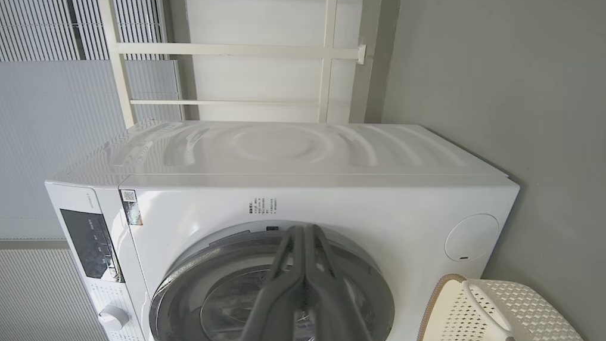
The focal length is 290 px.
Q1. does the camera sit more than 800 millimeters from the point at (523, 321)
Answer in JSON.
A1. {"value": false}

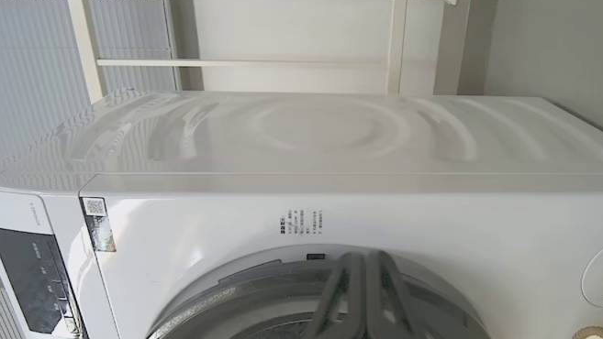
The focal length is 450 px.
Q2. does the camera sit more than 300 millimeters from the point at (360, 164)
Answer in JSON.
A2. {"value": true}

